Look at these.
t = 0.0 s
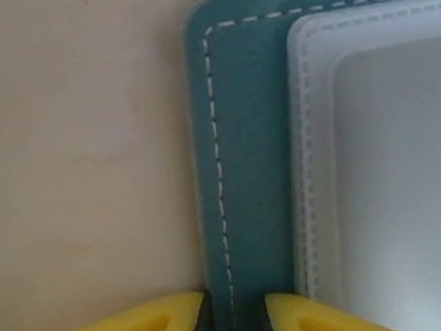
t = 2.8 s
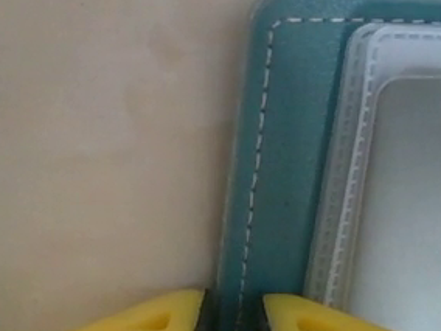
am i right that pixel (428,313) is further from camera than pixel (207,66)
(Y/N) Y.
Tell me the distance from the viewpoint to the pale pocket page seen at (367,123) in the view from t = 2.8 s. Approximately 8.7 cm.
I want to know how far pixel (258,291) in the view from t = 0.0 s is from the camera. Around 9.3 cm.
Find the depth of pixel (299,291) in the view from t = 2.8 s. It's roughly 9.5 cm from the lens.
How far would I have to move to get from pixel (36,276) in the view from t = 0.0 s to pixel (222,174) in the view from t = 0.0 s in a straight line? approx 2.9 cm
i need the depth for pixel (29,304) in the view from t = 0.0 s Roughly 8.8 cm.
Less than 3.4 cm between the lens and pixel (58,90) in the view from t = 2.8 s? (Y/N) N.
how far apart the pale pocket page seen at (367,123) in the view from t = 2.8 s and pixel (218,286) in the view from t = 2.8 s That's roughly 3.2 cm.
